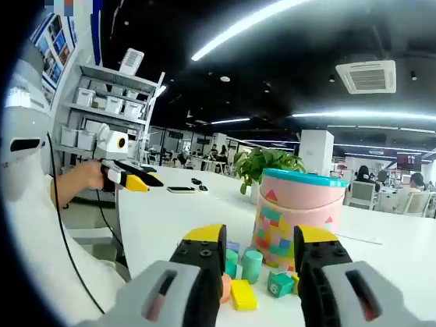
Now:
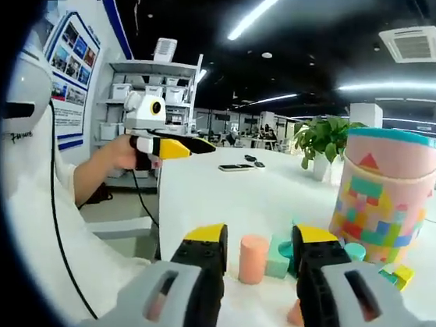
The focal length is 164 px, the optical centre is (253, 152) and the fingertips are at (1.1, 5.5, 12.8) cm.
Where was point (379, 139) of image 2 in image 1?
[279, 180]
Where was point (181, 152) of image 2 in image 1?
[142, 187]
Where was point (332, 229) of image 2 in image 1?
[251, 244]
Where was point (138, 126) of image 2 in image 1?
[107, 157]
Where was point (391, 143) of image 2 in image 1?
[287, 183]
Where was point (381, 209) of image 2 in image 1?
[280, 230]
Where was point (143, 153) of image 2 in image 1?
[112, 181]
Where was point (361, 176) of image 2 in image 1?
[267, 206]
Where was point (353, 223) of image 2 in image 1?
[263, 239]
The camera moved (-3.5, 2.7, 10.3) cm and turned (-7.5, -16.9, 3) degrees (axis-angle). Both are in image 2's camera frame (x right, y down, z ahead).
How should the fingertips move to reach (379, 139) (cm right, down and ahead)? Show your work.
Same point in image 1: (279, 180)
Lens distortion: too large to triangulate
Estimated depth ~ 17.5 cm
Right of the camera ~ 17.1 cm
Down from the camera ~ -1.8 cm
Offset = (right, down, depth) - fingertips = (17.1, -1.8, 17.5) - (1.1, 5.5, 12.8) = (16.0, -7.3, 4.7) cm
If I closed now, would that point be between the fingertips? no
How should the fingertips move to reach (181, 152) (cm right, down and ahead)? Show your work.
Same point in image 1: (142, 187)
Lens distortion: too large to triangulate
Estimated depth ~ 20.2 cm
Right of the camera ~ -9.6 cm
Down from the camera ~ 0.0 cm
Offset = (right, down, depth) - fingertips = (-9.6, 0.0, 20.2) - (1.1, 5.5, 12.8) = (-10.7, -5.5, 7.4) cm
If I closed now, would that point be between the fingertips? no
